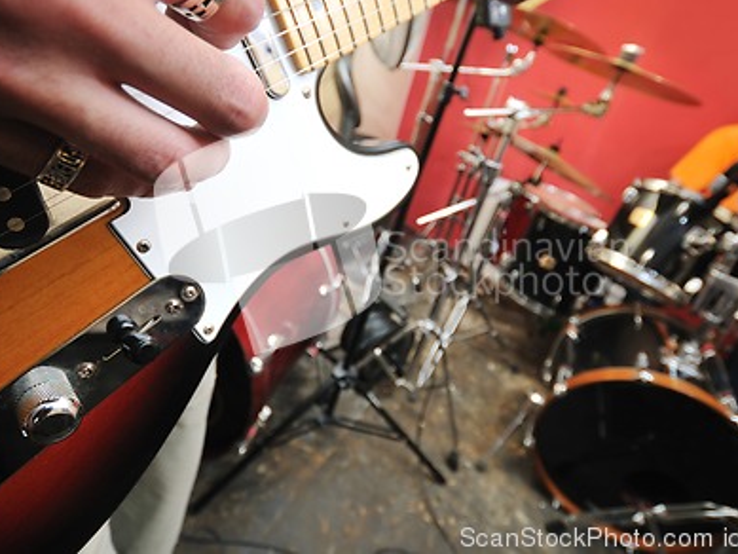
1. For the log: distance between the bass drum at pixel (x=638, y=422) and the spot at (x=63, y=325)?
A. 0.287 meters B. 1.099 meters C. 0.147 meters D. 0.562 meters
B. 1.099 meters
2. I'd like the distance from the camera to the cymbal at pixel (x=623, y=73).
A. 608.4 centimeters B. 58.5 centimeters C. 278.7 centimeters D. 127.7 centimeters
D. 127.7 centimeters
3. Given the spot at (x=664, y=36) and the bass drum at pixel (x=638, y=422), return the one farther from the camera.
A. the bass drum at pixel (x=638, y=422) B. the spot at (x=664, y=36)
B. the spot at (x=664, y=36)
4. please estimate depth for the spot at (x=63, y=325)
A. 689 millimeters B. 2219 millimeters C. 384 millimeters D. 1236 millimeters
C. 384 millimeters
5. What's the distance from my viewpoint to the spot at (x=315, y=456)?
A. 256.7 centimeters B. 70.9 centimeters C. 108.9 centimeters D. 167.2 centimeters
C. 108.9 centimeters
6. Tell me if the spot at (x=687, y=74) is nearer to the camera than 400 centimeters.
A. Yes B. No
A. Yes
